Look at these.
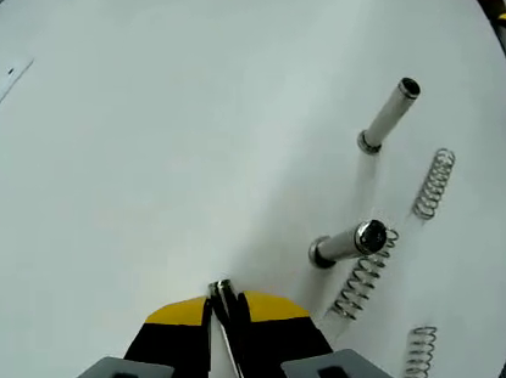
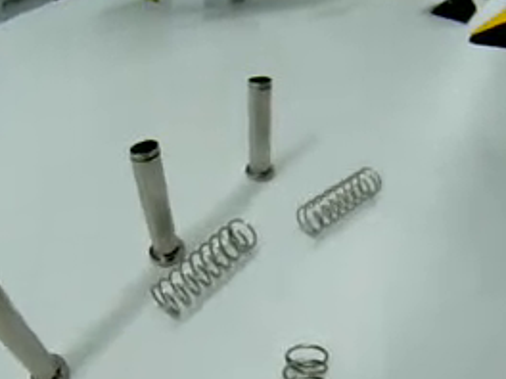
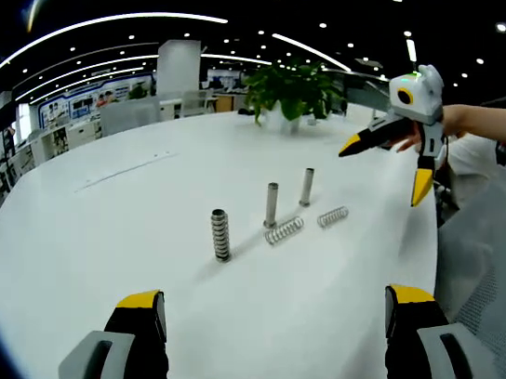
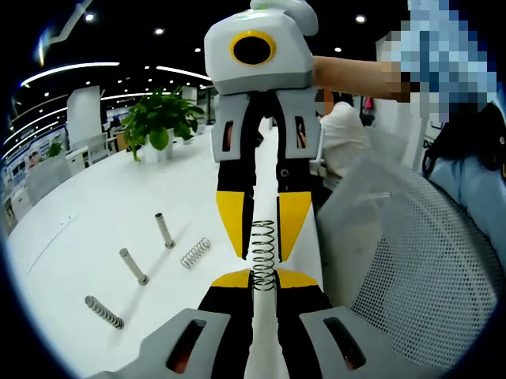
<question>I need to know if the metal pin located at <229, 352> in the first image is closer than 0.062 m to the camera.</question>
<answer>No.</answer>
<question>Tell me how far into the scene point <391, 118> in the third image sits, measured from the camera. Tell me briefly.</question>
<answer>0.247 m or so.</answer>
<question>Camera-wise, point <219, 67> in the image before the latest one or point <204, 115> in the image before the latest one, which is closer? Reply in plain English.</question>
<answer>Point <204, 115> in the image before the latest one, it seems.</answer>
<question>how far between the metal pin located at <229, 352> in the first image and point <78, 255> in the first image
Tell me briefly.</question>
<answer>About 0.107 m apart.</answer>
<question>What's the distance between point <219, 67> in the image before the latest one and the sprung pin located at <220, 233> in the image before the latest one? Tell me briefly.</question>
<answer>Best guess: 6.776 m.</answer>
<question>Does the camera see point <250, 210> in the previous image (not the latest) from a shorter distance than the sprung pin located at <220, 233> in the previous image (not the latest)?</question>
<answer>No.</answer>
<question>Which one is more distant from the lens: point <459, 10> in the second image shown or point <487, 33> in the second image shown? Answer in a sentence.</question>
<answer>It would be point <459, 10> in the second image shown.</answer>
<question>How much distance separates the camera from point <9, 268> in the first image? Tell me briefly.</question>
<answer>Close to 0.120 m.</answer>
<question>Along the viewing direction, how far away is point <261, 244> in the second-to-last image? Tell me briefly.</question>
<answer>Around 0.221 m.</answer>
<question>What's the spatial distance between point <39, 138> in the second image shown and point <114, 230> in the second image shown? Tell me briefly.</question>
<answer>Approximately 0.147 m.</answer>
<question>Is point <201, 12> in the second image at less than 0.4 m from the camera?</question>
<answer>No.</answer>
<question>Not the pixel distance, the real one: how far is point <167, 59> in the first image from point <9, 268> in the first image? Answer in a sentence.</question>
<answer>The distance is about 0.211 m.</answer>
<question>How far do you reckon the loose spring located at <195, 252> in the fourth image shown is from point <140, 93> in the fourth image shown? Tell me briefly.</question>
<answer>Approximately 6.878 m.</answer>
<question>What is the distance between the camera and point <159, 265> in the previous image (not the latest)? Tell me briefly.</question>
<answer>Depth: 0.185 m.</answer>
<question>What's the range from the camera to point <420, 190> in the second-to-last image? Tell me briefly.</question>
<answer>Roughly 0.164 m.</answer>
